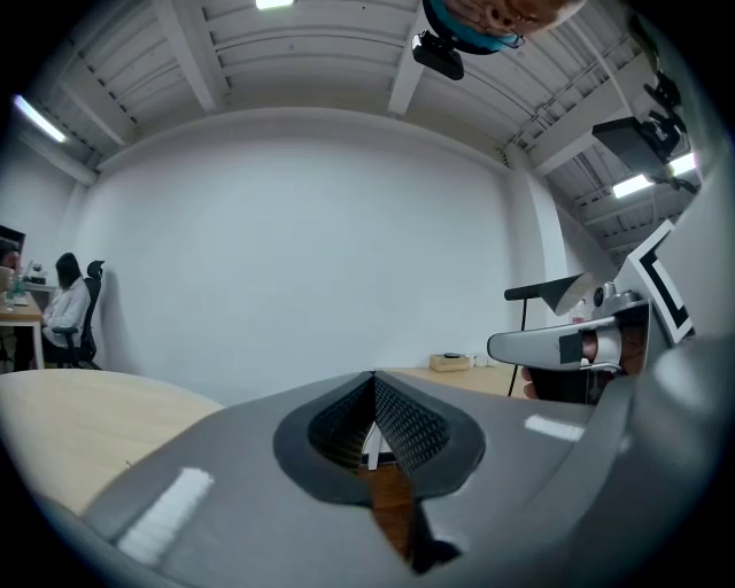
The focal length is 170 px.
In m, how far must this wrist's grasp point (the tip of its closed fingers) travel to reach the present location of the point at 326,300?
0.920

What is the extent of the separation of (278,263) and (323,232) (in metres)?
0.330

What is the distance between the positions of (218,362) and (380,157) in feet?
5.962

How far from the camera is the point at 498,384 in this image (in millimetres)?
734

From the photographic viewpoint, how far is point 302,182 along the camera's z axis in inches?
40.52

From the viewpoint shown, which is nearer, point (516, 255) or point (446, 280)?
point (446, 280)

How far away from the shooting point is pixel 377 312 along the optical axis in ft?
3.412

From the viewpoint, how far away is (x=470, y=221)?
123.2cm

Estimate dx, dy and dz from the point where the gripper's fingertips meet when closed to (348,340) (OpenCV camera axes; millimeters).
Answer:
(-124, 242, 885)

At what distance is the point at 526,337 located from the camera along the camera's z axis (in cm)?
10.4

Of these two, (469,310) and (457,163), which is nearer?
(469,310)

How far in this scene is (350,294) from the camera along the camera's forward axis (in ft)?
3.355

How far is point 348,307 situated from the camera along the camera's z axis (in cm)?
101.3

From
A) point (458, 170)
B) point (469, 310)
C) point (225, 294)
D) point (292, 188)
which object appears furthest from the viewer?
point (458, 170)

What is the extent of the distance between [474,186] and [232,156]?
2.054 m

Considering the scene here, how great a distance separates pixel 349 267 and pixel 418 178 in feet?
2.930

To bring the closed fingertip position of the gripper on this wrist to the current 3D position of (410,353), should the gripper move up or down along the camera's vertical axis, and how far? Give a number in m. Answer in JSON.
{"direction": "down", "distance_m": 0.347}

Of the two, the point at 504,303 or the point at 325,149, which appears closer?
the point at 325,149

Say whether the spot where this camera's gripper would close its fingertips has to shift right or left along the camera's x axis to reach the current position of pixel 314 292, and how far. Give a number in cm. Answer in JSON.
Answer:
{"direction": "left", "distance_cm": 32.4}

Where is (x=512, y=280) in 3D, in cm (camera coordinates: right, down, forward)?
(126.6, -8.4, 126.9)

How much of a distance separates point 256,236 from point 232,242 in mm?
172

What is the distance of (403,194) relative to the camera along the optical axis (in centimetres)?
114.5

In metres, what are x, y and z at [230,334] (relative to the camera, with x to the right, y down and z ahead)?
(-0.834, 0.270, 0.874)

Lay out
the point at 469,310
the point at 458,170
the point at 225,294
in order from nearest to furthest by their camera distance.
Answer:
the point at 225,294
the point at 469,310
the point at 458,170

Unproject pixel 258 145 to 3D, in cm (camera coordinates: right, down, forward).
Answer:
(-85.7, -114.1, 99.1)

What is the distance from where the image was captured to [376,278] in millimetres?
1057

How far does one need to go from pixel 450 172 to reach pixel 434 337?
4.476ft
